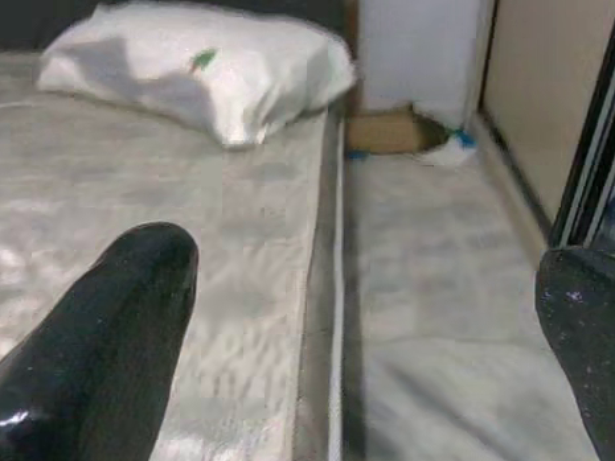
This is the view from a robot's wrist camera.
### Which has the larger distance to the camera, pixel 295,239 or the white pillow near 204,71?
the white pillow near 204,71

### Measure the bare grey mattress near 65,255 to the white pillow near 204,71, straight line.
41.6 cm

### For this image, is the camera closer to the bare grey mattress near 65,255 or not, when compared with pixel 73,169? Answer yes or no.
yes

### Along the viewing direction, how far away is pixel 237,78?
93.5 cm

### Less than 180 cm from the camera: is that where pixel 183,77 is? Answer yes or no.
yes

